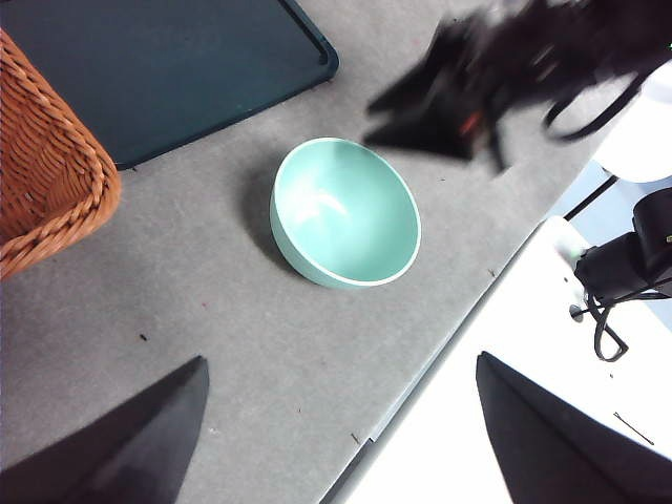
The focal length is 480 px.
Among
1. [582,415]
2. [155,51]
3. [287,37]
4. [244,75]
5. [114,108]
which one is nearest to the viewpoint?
[582,415]

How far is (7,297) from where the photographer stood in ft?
0.903

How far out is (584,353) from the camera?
484 mm

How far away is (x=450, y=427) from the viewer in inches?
14.89

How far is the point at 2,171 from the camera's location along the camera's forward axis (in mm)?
291

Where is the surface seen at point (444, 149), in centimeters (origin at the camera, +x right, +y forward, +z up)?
(7.6, 36.2, 7.8)

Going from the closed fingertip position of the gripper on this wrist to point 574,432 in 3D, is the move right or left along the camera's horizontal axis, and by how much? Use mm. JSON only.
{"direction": "right", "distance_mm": 39}

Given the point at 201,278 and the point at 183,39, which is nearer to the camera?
the point at 201,278

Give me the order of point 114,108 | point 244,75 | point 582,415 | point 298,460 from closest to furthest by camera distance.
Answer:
point 582,415 < point 298,460 < point 114,108 < point 244,75

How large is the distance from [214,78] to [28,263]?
23.1 cm

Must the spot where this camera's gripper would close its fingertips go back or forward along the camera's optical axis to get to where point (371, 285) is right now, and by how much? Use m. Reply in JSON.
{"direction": "forward", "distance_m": 0.207}

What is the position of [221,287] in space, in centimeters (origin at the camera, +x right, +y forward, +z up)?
(-8.7, 33.6, -2.4)

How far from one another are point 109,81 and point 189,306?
0.181 m

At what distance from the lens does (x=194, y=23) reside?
415 mm

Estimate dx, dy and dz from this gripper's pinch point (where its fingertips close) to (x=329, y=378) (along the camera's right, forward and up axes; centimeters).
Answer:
(-1.2, 22.4, -6.2)

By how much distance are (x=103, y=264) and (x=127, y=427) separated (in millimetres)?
249

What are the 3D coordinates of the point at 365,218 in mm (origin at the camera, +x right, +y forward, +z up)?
(19, 405, 29)

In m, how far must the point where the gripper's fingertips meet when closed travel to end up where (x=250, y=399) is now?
0.214

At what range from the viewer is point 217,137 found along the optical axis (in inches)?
15.14

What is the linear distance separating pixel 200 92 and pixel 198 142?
0.046 metres

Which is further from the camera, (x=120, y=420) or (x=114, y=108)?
(x=114, y=108)

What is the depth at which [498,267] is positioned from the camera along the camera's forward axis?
47.6cm

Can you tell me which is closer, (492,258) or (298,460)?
(298,460)

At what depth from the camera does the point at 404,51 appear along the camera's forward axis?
0.545m

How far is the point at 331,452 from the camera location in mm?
327

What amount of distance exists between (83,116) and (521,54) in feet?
0.970

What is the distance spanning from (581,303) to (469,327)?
0.534 feet
